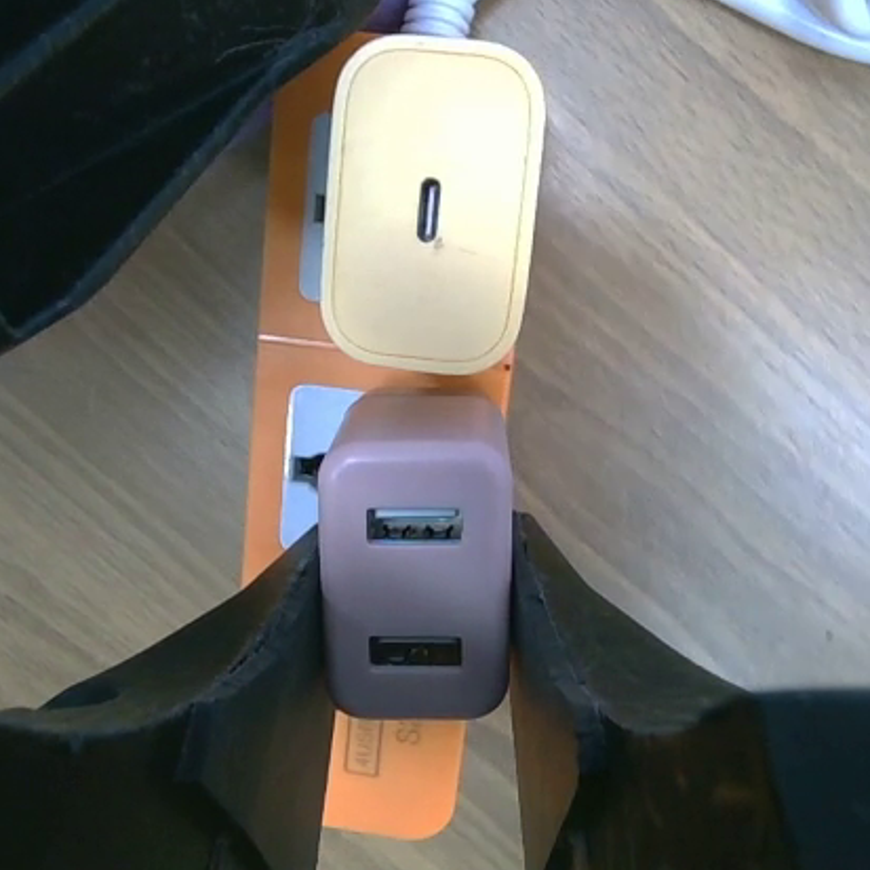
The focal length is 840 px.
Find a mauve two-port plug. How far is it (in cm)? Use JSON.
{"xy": [420, 580], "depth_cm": 11.7}
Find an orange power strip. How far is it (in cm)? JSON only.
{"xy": [411, 803], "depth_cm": 16.4}
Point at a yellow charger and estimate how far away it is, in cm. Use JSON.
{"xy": [432, 201], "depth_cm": 10.9}
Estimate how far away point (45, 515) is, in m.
0.193
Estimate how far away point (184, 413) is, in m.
0.184
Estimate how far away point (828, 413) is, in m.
0.168
